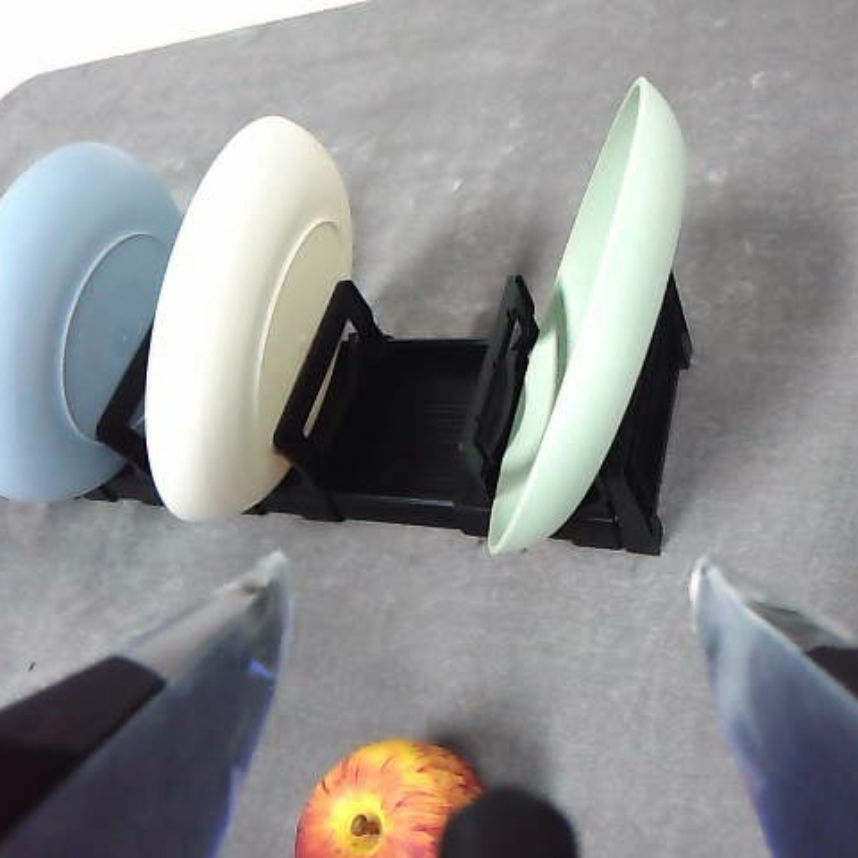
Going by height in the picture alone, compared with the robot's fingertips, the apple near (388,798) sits lower.
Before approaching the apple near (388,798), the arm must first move 4 cm to the left and 16 cm down.
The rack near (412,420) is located 33 cm from the end effector's fingertips.
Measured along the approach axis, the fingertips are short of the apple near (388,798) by 11 cm.
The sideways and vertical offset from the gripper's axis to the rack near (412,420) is 5 cm to the left and 9 cm down.
